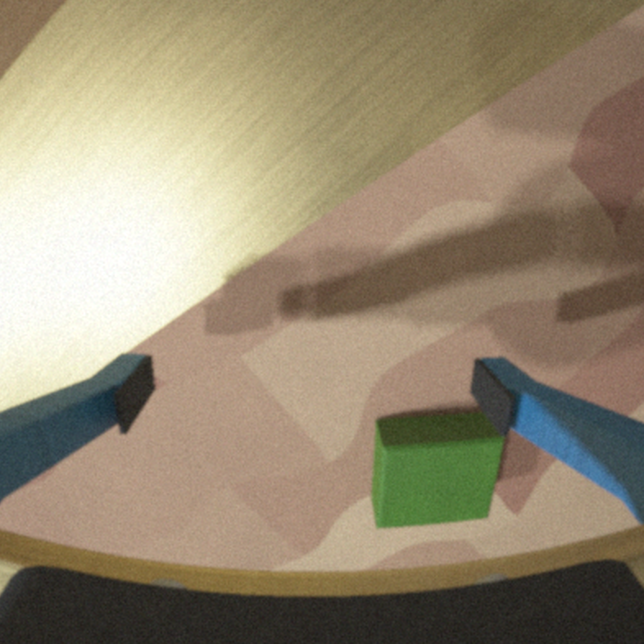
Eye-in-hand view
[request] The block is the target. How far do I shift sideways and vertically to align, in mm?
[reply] right by 39 mm and down by 39 mm
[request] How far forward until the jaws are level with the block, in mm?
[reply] about 11 mm
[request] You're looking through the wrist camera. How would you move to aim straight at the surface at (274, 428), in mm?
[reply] left by 13 mm and down by 34 mm
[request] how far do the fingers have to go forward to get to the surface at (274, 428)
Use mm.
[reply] about 32 mm
